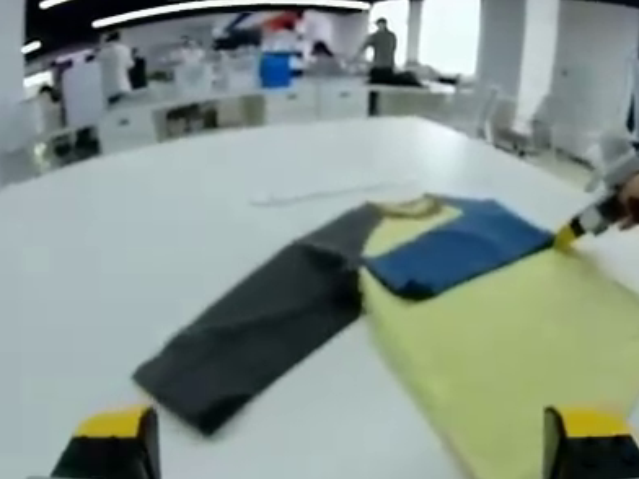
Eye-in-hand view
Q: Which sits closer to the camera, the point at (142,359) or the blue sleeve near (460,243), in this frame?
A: point at (142,359)
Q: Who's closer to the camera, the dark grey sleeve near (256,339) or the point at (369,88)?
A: dark grey sleeve near (256,339)
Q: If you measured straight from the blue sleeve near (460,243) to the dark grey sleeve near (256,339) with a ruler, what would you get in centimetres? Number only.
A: 28.5
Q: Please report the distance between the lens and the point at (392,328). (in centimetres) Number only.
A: 30.0
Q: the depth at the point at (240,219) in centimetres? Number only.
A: 49.8
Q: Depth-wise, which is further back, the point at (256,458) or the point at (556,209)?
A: point at (556,209)
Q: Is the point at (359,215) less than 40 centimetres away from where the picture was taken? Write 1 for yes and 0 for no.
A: 0
